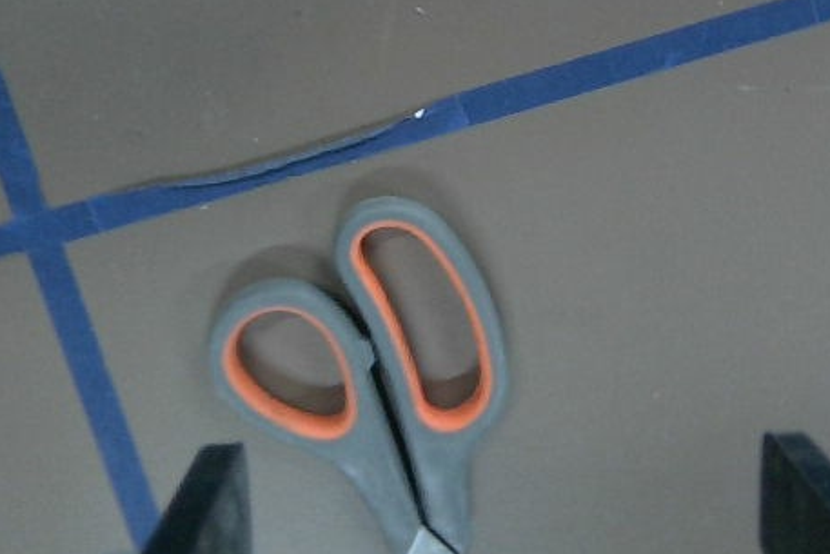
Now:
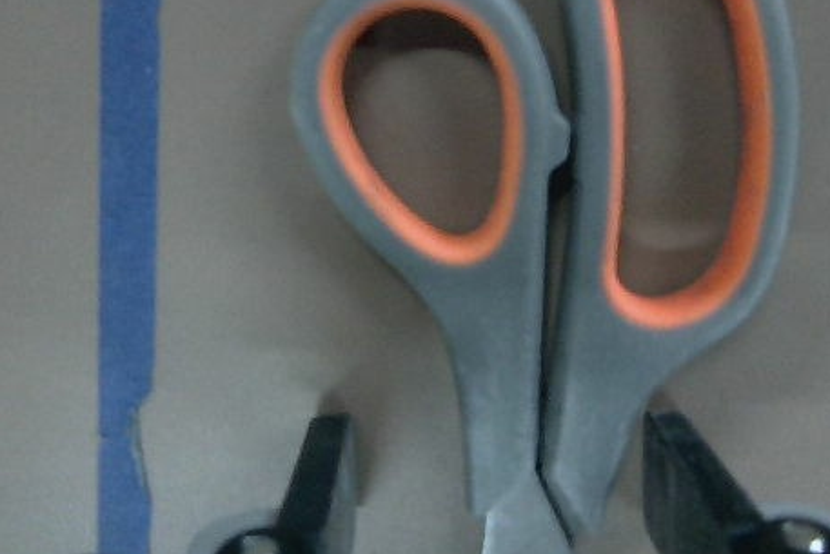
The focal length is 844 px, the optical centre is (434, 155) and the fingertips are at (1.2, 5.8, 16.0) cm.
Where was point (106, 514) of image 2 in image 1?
out of view
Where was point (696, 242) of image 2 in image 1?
[465, 370]
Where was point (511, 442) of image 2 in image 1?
[404, 518]
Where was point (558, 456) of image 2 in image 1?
[433, 514]
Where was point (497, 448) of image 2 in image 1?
[398, 525]
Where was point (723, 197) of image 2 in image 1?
[468, 343]
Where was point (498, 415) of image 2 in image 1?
[391, 506]
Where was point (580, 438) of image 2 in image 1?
[441, 501]
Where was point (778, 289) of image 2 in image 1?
[518, 380]
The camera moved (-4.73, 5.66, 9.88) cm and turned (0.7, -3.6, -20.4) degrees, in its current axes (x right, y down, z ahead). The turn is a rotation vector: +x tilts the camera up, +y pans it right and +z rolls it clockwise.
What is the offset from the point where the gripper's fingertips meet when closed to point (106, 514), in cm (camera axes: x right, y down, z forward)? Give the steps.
Match in image 1: out of view, so can't triangulate
Depth by eye ~ 15.6 cm
Right of the camera = (x - centre x) * depth / focal length = (106 - 434) * 15.6 / 844 = -6.1 cm
Down from the camera = (y - centre y) * depth / focal length = (514 - 155) * 15.6 / 844 = 6.6 cm
Offset = (right, down, depth) - fingertips = (-6.1, 6.6, 15.6) - (1.2, 5.8, 16.0) = (-7.3, 0.8, -0.4) cm
Between the fingers? no
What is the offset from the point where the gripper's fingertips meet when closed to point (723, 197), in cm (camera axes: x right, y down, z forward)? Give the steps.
Match in image 1: (468, 343)
Lens distortion: small
With the camera's turn undone = (468, 343) rotated by (-0.7, 3.6, 20.4) degrees = (450, 363)
Shift in x = 450 - 723 = -273 px
Pixels from centre = 450 - 434 = 16 px
Depth = (focal length * move right - pixels from centre * move ahead) / shift = (844 * (-4.73) - 16 * 9.88) / (-273) = (-3992.12 - 158.08) / (-273) = -4150.2 / (-273) = 15.2 cm
Right of the camera = (x - centre x) * depth / focal length = (723 - 434) * 15.2 / 844 = 5.2 cm
Down from the camera = (y - centre y) * depth / focal length = (197 - 155) * 15.2 / 844 = 0.8 cm
Offset = (right, down, depth) - fingertips = (5.2, 0.8, 15.2) - (1.2, 5.8, 16.0) = (4.0, -5.0, -0.8) cm
Between the fingers? no
